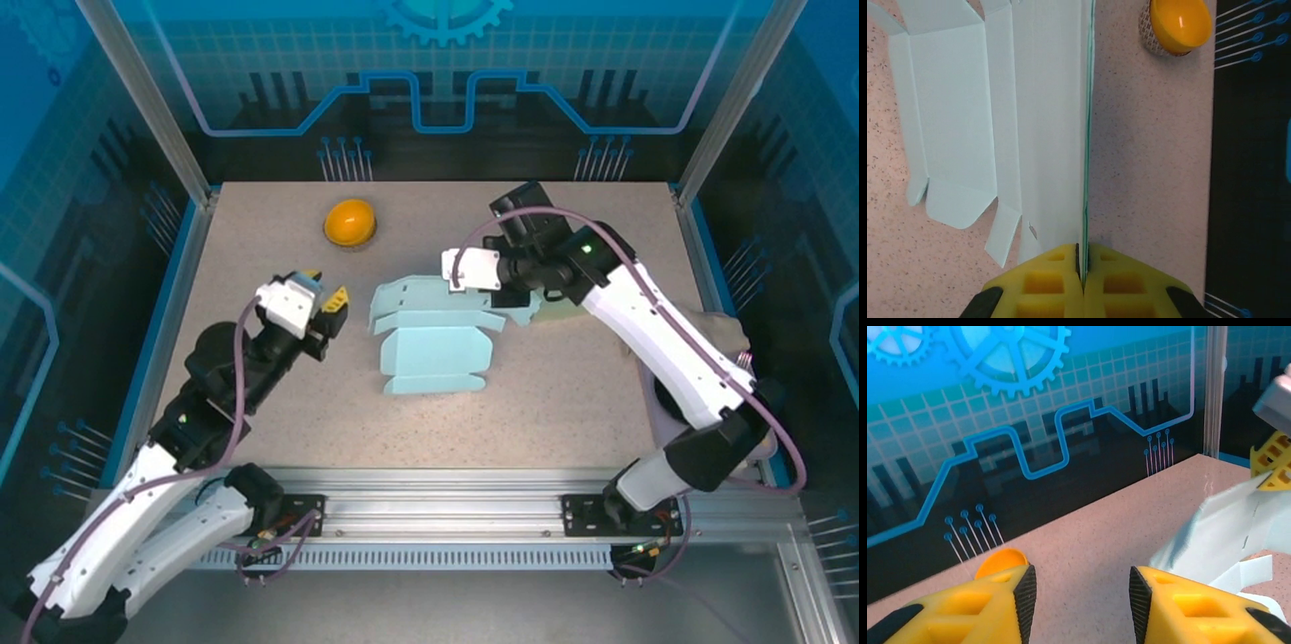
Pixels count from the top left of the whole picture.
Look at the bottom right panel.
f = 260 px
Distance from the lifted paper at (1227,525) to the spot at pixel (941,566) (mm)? 639 mm
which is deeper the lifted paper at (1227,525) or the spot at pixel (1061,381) The spot at pixel (1061,381).
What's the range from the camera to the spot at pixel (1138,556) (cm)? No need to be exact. Somewhere near 56 cm.
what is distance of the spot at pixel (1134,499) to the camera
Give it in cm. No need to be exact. Roughly 75 cm from the viewpoint.
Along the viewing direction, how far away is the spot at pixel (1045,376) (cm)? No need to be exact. It's about 60 cm away.
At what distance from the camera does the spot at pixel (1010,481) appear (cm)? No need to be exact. Estimated at 65 cm.
